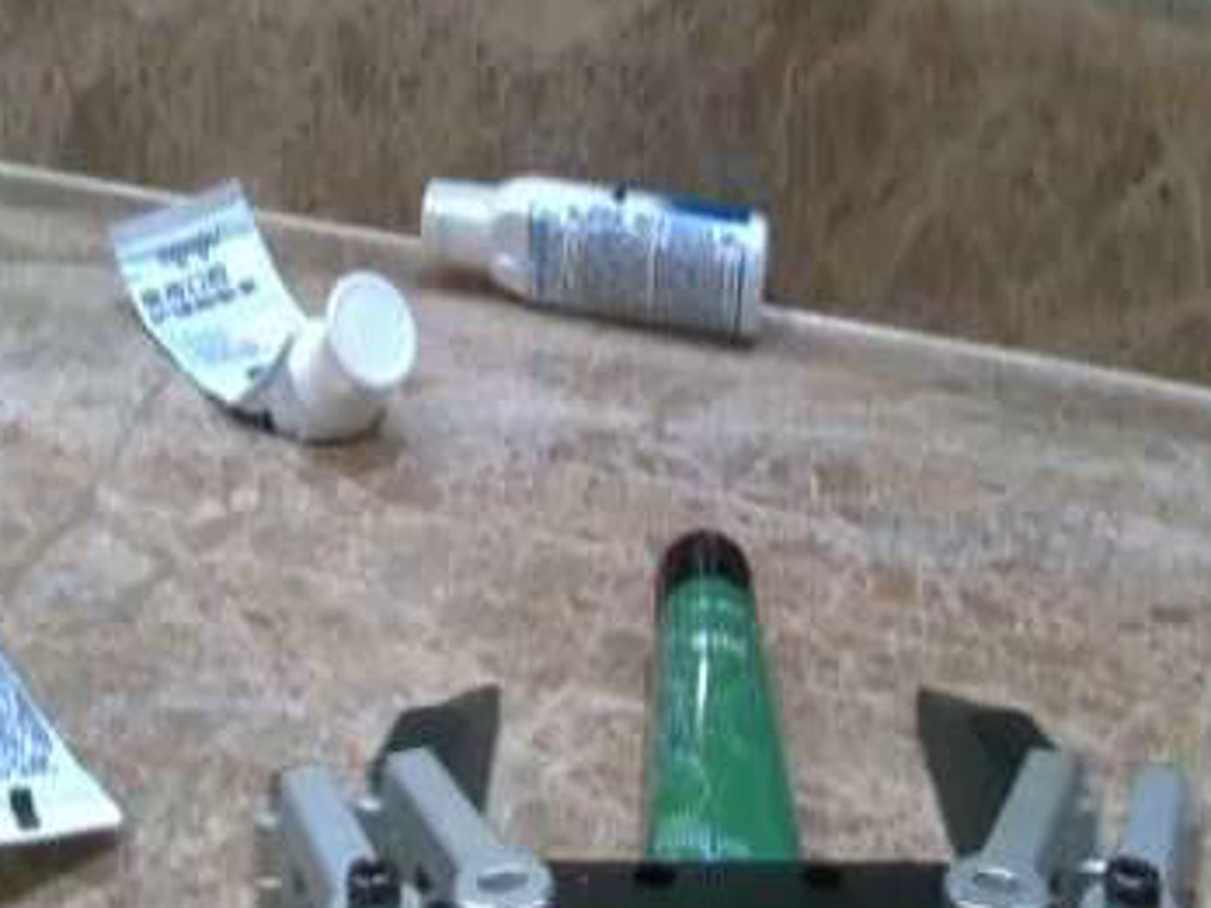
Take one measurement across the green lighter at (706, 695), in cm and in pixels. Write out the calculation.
Real span ~ 2.5 cm
Endpoints: (652, 695), (774, 695)
Apparent span = 774 - 652 = 122 px
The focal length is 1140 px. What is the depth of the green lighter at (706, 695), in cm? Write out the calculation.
Depth = focal length * real span / apparent span = 1140 * 2.5 / 122 = 23.4 cm
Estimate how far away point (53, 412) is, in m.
0.340
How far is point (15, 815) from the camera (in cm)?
19.3
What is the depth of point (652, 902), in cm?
13.4
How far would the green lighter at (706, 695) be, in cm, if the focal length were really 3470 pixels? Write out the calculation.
Depth = focal length * real span / apparent span = 3470 * 2.5 / 122 = 71.1 cm
